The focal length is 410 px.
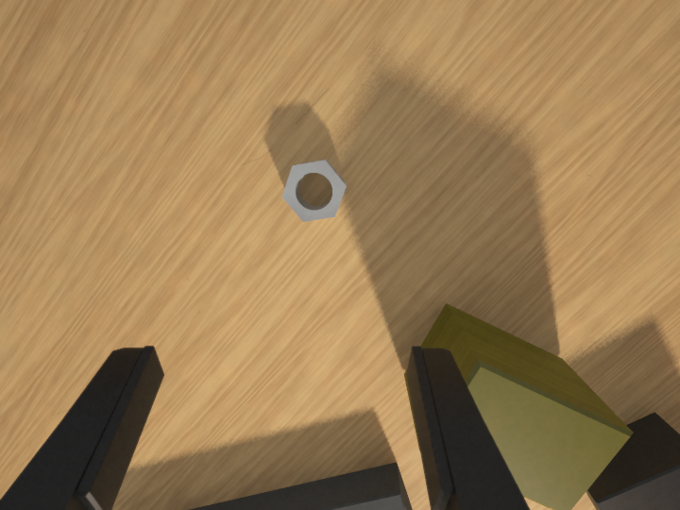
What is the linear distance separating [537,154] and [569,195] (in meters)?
0.03

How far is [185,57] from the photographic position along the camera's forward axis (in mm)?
185

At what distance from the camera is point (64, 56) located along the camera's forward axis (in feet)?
0.61

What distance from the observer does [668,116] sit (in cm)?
18.3

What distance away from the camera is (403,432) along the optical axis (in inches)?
9.08

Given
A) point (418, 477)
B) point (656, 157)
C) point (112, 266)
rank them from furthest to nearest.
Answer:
point (418, 477) → point (112, 266) → point (656, 157)

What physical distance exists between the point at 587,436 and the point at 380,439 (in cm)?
11.0

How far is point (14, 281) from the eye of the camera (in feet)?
0.71

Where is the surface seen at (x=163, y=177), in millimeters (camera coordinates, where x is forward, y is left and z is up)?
(199, 85, 38)

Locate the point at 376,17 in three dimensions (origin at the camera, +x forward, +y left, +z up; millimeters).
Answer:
(178, -16, 103)

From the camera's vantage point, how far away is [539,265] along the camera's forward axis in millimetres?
203

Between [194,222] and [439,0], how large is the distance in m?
0.15

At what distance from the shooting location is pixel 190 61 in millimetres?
185

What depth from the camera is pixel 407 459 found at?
0.772 feet

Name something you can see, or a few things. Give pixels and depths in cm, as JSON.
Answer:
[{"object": "nut", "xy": [300, 203], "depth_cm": 18.8}, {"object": "block", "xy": [532, 409], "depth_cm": 15.6}]

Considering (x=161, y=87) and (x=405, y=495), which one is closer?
(x=161, y=87)

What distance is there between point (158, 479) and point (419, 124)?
249 mm

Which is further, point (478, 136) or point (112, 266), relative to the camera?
point (112, 266)
